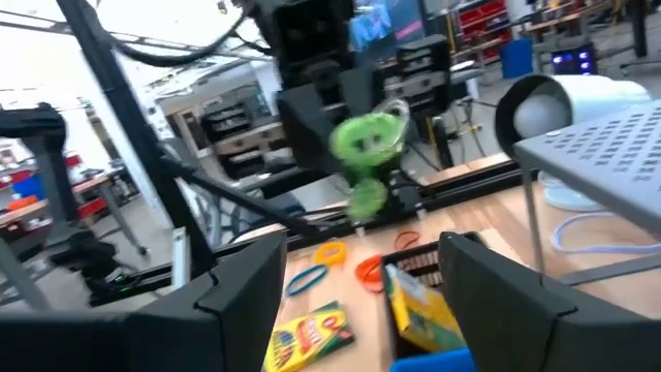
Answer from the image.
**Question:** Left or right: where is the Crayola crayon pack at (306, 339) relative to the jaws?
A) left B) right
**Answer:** A)

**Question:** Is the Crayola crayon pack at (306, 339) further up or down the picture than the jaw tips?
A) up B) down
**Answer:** B)

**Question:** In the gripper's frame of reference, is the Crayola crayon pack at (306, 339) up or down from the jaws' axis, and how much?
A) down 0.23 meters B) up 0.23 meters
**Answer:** A)

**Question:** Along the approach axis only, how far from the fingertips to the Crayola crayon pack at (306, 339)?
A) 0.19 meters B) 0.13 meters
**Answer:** A)

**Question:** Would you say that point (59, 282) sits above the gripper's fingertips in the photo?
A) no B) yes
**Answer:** A)

